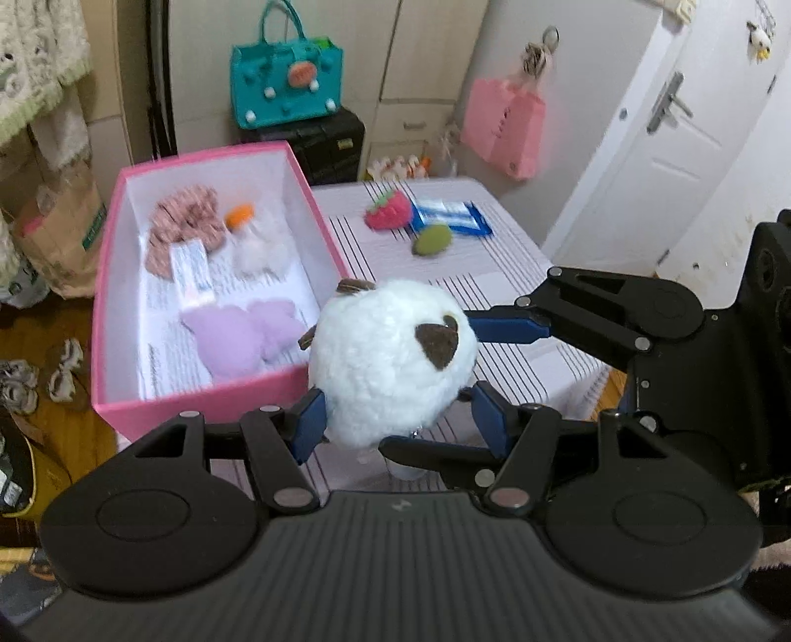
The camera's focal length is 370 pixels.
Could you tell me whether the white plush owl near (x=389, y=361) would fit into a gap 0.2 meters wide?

Yep

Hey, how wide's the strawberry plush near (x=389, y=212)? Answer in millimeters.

It's about 63 millimeters across.

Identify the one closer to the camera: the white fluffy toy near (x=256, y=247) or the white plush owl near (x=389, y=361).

the white plush owl

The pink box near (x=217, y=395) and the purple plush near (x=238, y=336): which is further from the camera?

The farther one is the purple plush.

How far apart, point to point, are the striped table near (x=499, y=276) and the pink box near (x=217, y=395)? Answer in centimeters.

Close to 39.0 centimeters.

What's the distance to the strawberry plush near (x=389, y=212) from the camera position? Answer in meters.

That's 0.474 meters.

